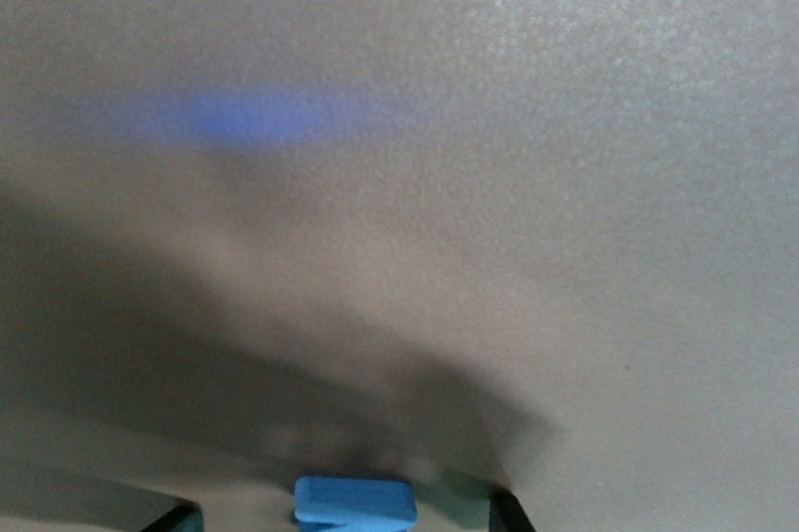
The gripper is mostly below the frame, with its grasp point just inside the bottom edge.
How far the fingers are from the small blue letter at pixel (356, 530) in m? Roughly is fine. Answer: About 0.04 meters from the small blue letter at pixel (356, 530).
